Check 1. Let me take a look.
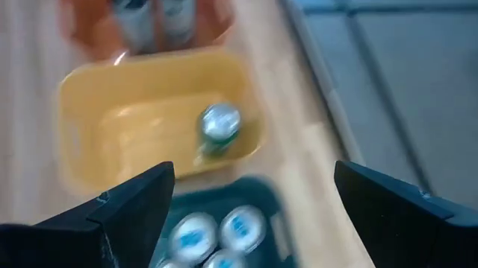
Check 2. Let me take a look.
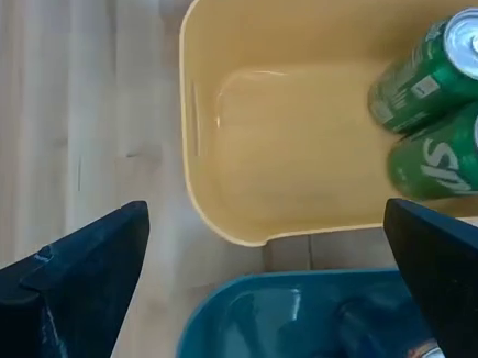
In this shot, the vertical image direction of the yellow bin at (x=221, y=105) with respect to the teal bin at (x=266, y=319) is up.
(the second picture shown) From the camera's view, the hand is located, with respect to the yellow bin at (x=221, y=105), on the right.
